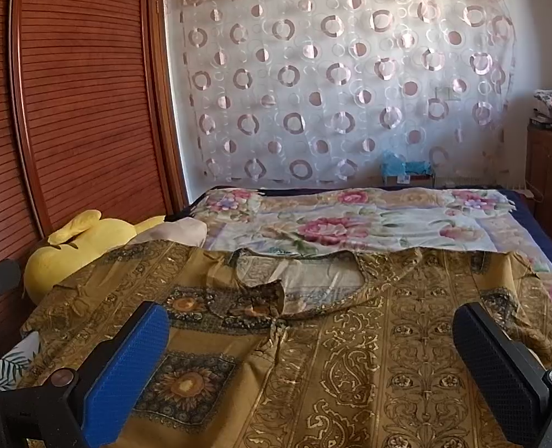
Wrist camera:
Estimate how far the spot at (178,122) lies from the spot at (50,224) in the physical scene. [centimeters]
Roughly 163.1 centimeters.
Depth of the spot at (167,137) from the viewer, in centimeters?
Roughly 145.5 centimeters.
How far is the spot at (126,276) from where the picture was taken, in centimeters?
Roughly 46.8 centimeters.
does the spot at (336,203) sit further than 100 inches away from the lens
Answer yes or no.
No.
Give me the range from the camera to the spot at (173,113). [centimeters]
Roughly 227.7 centimeters.
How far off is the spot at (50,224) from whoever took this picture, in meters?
Roughly 0.875 meters.
